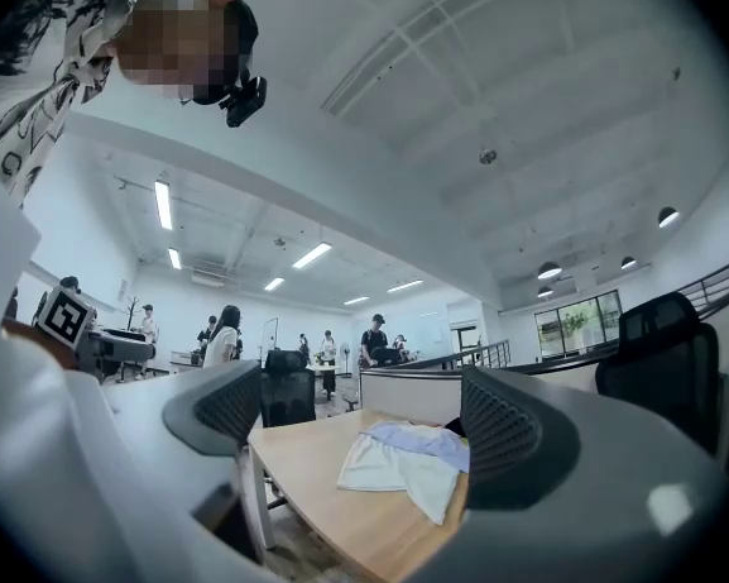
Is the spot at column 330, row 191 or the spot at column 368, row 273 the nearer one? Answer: spot at column 330, row 191
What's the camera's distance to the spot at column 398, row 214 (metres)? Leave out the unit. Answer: 1.99
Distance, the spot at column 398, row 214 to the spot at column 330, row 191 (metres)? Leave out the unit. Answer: 0.91
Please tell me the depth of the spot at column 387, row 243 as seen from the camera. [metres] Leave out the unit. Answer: 1.85
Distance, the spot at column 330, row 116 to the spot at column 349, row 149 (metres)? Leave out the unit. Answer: 0.45
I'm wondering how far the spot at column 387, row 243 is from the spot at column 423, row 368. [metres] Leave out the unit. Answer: 1.33
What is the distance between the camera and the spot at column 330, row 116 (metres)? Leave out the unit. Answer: 1.51
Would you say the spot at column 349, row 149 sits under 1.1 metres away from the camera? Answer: nope
